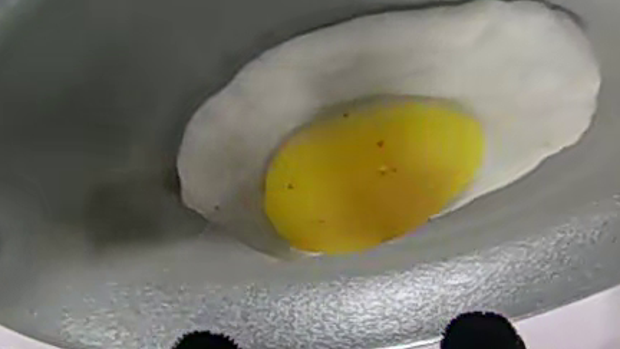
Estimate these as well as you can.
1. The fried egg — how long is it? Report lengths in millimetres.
79mm.
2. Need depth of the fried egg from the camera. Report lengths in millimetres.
137mm.
